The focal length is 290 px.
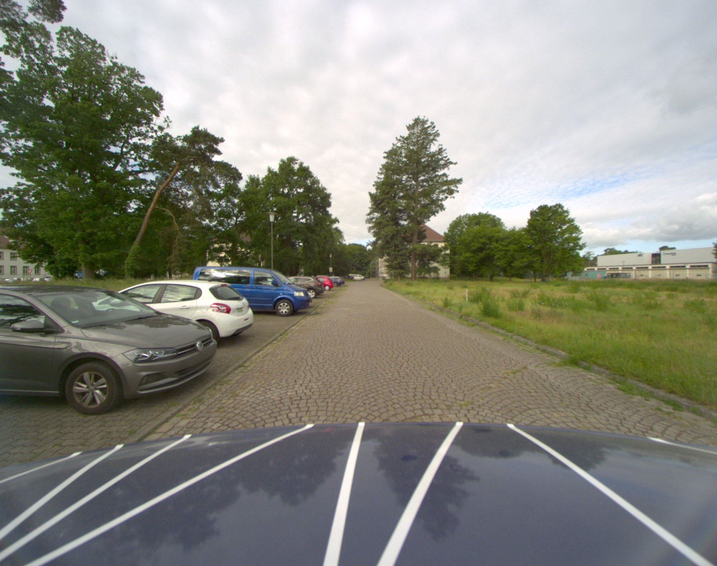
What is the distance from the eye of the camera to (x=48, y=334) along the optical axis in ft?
11.3

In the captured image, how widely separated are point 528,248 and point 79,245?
56.3 metres

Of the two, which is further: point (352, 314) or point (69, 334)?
point (352, 314)

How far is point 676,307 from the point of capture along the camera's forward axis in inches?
504

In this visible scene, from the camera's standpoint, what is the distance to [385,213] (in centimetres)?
5446

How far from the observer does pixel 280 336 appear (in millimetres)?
8343

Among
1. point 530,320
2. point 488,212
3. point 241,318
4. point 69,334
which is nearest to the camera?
point 69,334

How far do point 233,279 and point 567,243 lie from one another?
4084 cm

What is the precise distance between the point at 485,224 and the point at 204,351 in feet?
242

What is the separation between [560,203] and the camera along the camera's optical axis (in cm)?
3995

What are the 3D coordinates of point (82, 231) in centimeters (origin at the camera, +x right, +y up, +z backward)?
(-3002, 565, -3200)

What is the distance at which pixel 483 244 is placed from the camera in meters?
54.3

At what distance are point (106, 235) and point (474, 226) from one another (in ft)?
221

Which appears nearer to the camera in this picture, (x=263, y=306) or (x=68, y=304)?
(x=68, y=304)

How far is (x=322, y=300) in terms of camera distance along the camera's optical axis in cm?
1954

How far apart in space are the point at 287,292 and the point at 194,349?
24.0 ft

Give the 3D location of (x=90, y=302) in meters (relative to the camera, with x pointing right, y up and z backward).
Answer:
(-3.96, -0.28, -4.36)

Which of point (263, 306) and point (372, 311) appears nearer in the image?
point (263, 306)

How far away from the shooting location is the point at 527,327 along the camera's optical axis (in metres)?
8.02

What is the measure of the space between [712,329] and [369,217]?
5134cm

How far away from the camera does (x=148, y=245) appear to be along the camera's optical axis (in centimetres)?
3525

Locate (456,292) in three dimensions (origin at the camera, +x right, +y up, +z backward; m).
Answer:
(8.83, -0.85, -25.92)

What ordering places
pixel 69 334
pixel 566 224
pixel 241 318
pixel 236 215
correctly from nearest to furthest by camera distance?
pixel 69 334
pixel 241 318
pixel 566 224
pixel 236 215
